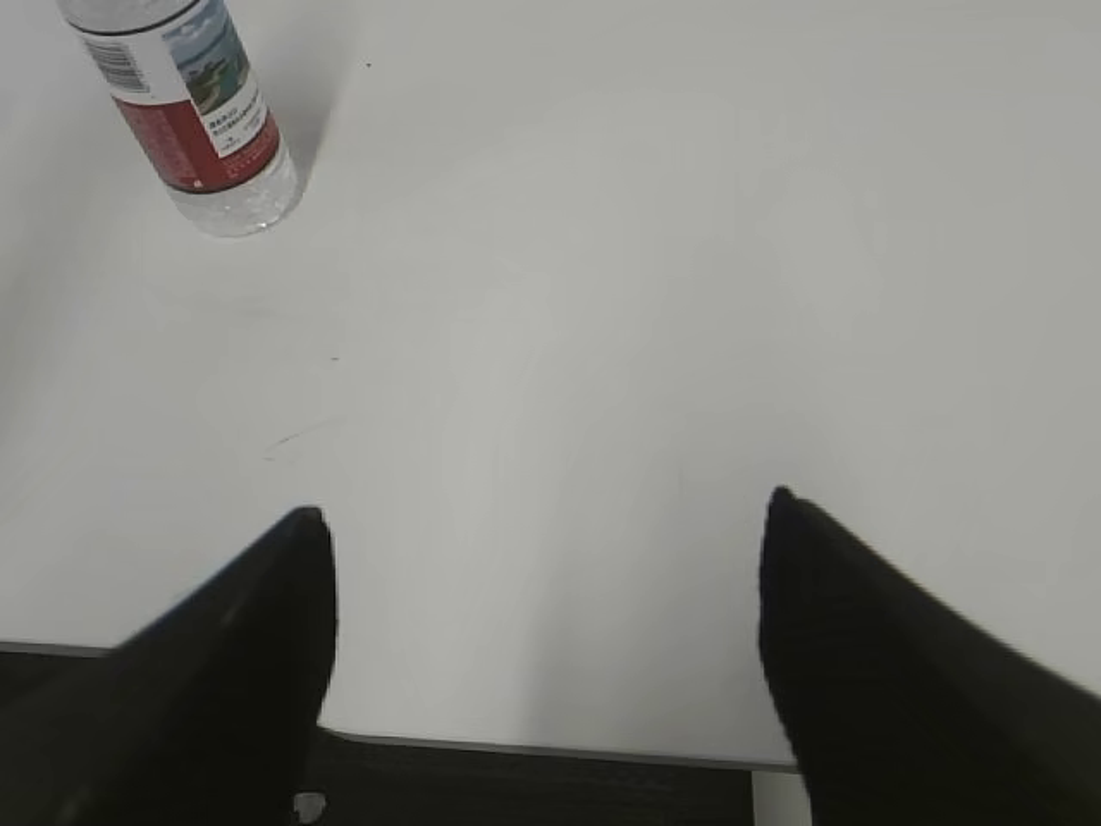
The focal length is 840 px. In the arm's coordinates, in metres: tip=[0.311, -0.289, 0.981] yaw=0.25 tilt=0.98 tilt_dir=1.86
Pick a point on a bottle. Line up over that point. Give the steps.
Bottle: pixel (169, 59)
Where the gripper would land: (571, 772)
Error right in the picture ≈ -0.161 m
Error up in the picture ≈ 0.266 m
Picture right, in the arm's axes = (cos(yaw), sin(yaw)) = (cos(0.25), sin(0.25)) = (0.969, 0.247)
Picture up, in the arm's axes = (-sin(yaw), cos(yaw)) = (-0.247, 0.969)
Move = error right × picture right + error up × picture up = -0.161 × (0.969, 0.247) + 0.266 × (-0.247, 0.969) = (-0.222, 0.218) m
Target = tip + move = (0.311, -0.289) + (-0.222, 0.218) = (0.089, -0.071) m
Length of the move = √((-0.222)² + 0.218²) = 0.311 m
Lined up before moving (within 0.02 m)? 0.311 ≥ 0.02, so no
